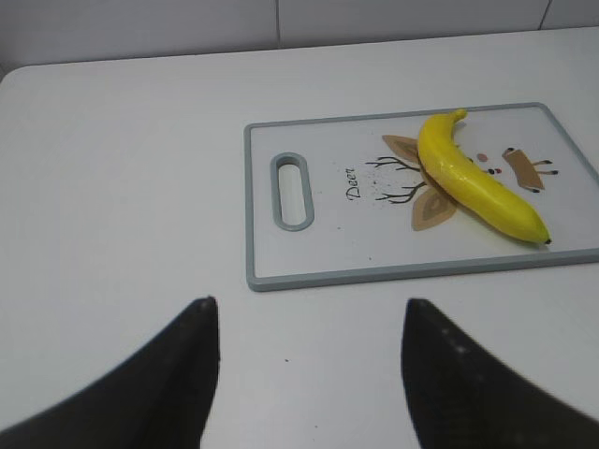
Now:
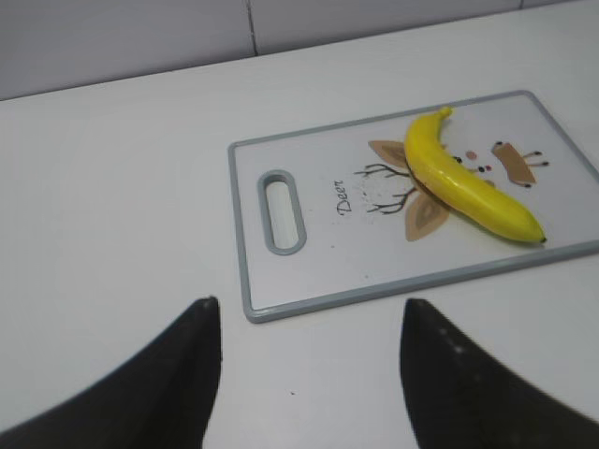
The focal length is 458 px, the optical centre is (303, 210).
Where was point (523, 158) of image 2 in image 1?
[533, 165]
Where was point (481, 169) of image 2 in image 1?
[491, 171]
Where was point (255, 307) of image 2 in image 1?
[257, 275]
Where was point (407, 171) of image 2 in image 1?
[418, 166]
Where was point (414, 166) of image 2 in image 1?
[425, 162]
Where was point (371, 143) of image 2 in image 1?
[384, 137]
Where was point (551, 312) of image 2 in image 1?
[550, 310]
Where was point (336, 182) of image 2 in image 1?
[347, 170]
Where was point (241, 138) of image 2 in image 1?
[258, 121]
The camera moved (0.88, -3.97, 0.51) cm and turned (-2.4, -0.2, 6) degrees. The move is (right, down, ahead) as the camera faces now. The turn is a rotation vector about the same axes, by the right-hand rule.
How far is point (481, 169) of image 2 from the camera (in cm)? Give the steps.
Match in image 1: (491, 171)
Lens distortion: small
Corrected for the turn = (491, 171) rotated by (2.4, 0.2, -6) degrees = (488, 132)
Disparity in y = 132 - 169 = -37 px
Pixels from centre = 132 - 210 = -78 px
Depth = (focal length × move down - pixels from centre × move ahead) / disparity = (458 × (-3.97) - (-78) × 0.51) / (-37) = (-1818.26 - (-39.78)) / (-37) = -1778.48 / (-37) = 48.1 cm
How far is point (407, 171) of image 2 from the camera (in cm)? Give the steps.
Match in image 1: (418, 166)
Lens distortion: small
Corrected for the turn = (418, 166) rotated by (2.4, 0.2, -6) degrees = (414, 135)
Disparity in y = 135 - 171 = -36 px
Pixels from centre = 135 - 210 = -75 px
Depth = (focal length × move down - pixels from centre × move ahead) / disparity = (458 × (-3.97) - (-75) × 0.51) / (-36) = (-1818.26 - (-38.25)) / (-36) = -1780.01 / (-36) = 49.4 cm
